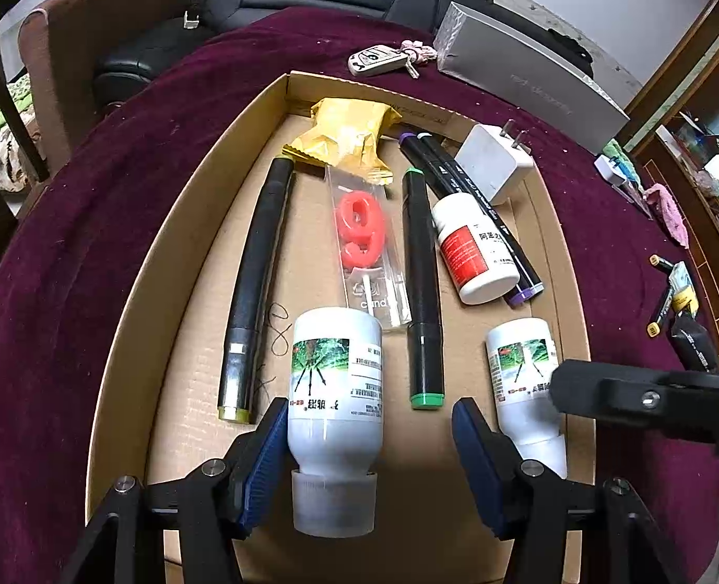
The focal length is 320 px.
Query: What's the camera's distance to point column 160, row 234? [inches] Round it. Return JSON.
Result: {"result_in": 4}
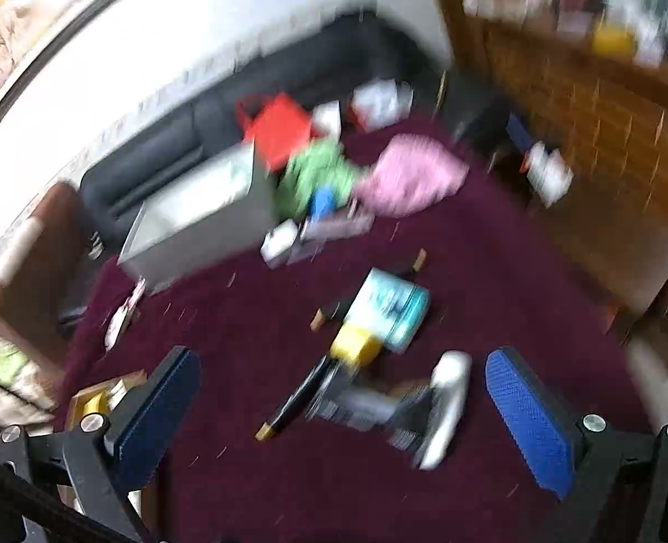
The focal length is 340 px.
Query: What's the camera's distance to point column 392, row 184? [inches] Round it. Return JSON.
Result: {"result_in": 18}
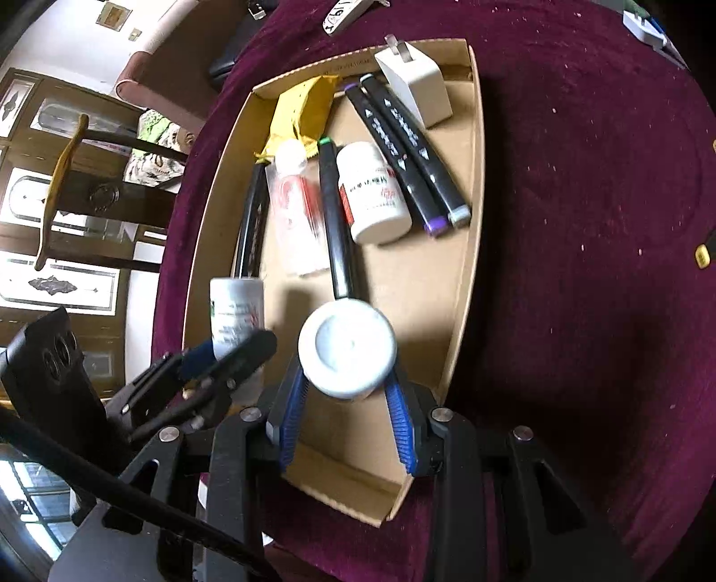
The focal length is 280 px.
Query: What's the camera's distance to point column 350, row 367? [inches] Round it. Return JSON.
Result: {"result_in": 4}
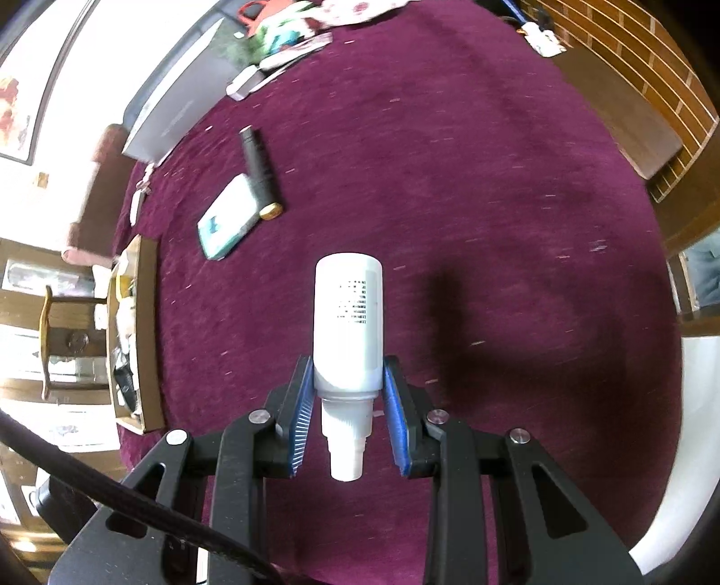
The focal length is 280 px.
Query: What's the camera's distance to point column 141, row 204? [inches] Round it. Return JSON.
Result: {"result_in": 18}
